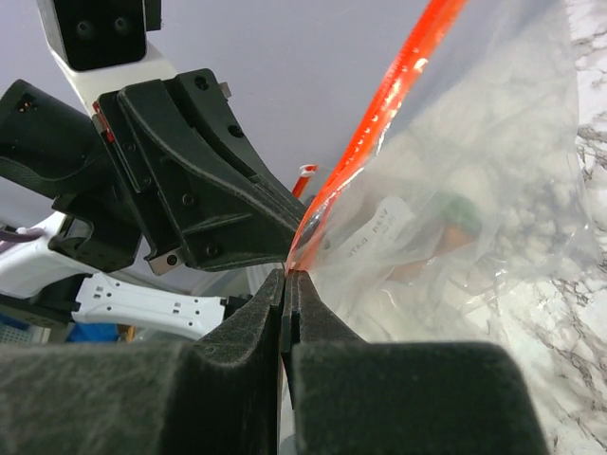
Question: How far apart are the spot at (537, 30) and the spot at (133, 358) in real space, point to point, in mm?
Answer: About 778 mm.

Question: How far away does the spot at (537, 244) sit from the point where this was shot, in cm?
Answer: Somewhere near 46.3 cm.

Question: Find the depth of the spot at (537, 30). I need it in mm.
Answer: About 609 mm.

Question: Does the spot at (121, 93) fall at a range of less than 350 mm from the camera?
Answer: yes

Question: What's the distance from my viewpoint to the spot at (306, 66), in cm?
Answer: I'd say 62.4 cm.

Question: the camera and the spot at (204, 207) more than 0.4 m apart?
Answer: no

